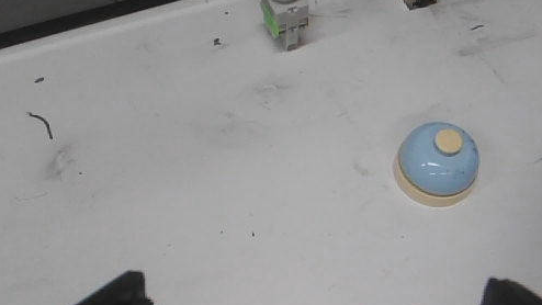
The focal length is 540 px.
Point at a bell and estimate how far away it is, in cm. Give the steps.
Position in the image: (440, 164)
Opposite edges: (421, 204), (453, 124)
Apparent size = √((453 - 421)² + (204 - 124)²) = 86 px
True size ≈ 6.2 cm
Distance = focal length · true size / apparent size = 540 · 6.2 / 86 = 38.9 cm
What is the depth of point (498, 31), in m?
0.493
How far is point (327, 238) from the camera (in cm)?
38.5
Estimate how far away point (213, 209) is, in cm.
39.1
